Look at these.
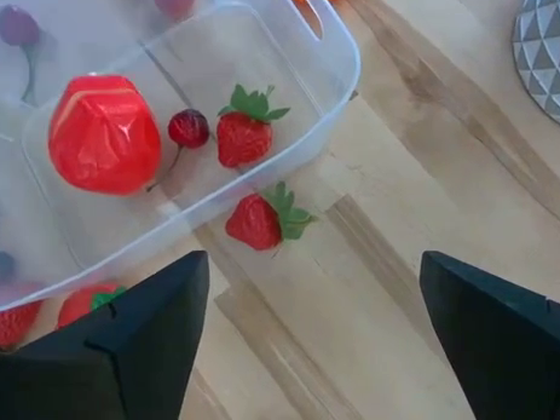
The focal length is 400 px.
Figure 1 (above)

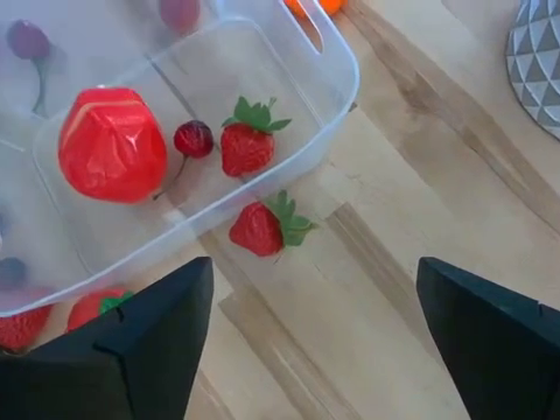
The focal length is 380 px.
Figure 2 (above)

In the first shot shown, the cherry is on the left.
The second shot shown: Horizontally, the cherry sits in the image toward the left.
